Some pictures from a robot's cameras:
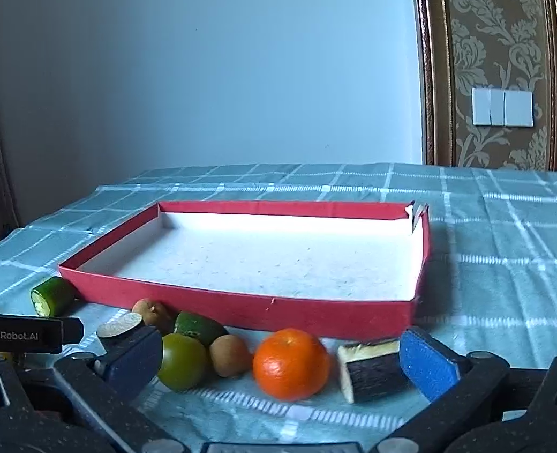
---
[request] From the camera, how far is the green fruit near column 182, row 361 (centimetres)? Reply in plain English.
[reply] Close to 22.1cm.
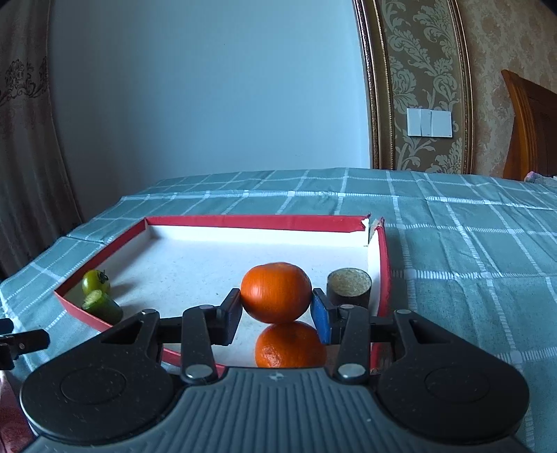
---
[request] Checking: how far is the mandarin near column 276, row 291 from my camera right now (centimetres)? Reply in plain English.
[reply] The camera is 12.3cm from the mandarin near column 276, row 291.
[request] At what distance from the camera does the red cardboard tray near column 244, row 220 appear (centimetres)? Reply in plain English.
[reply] Estimated at 31.0cm.
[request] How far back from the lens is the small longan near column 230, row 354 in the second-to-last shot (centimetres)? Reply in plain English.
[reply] I'd estimate 23.3cm.
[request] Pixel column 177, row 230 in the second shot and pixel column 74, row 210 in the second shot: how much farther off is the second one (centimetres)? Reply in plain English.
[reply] Pixel column 74, row 210 in the second shot is farther by 56.7cm.
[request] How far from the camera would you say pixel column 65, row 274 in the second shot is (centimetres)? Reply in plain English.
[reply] It's 29.9cm away.
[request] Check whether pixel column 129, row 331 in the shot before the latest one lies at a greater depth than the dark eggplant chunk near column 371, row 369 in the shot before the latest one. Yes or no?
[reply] Yes
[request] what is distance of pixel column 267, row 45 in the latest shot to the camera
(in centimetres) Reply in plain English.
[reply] Around 65.6cm.
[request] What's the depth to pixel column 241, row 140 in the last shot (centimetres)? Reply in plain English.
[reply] 80.2cm from the camera.
